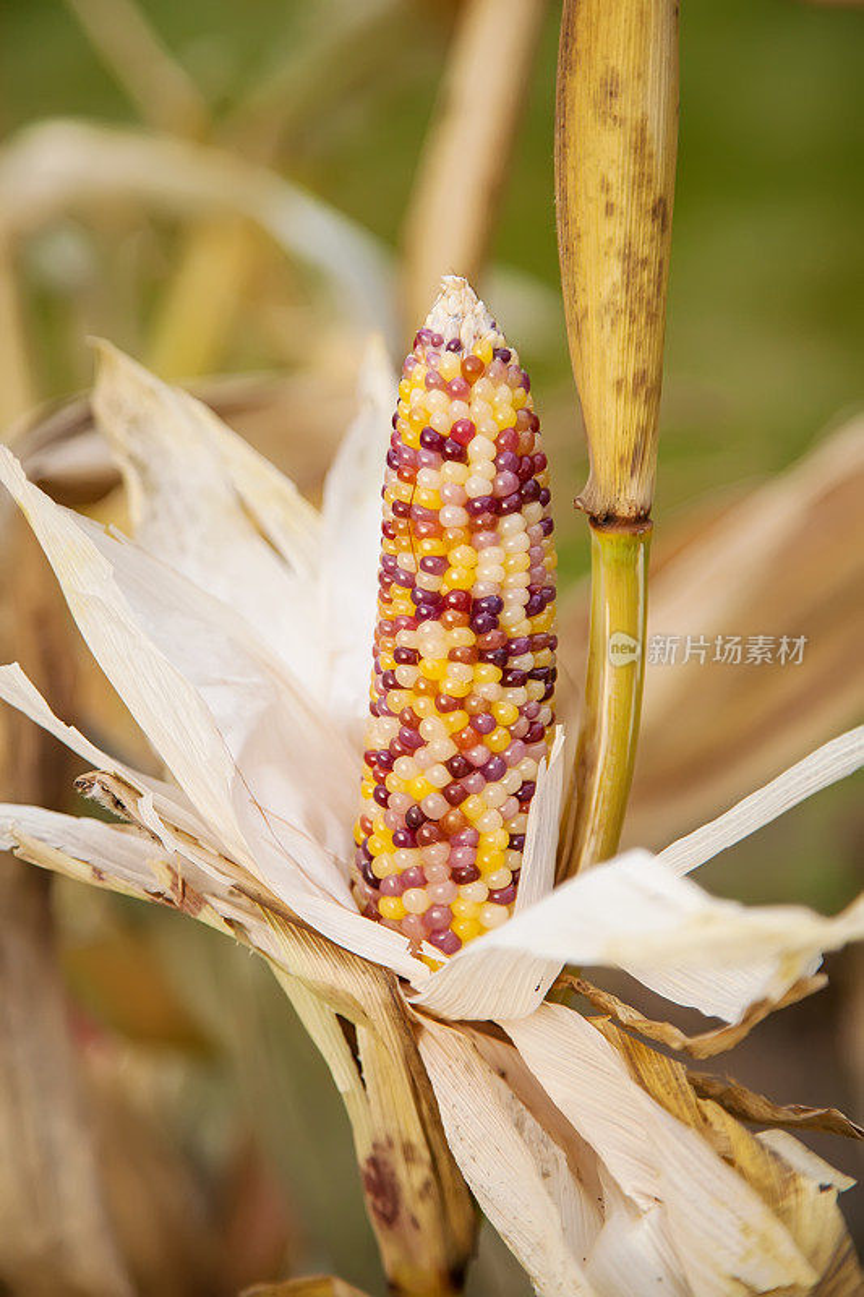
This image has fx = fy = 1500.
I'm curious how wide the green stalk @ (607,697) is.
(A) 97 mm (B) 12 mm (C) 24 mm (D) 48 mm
B
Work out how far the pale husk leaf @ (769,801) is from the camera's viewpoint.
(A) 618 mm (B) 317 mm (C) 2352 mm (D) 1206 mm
B
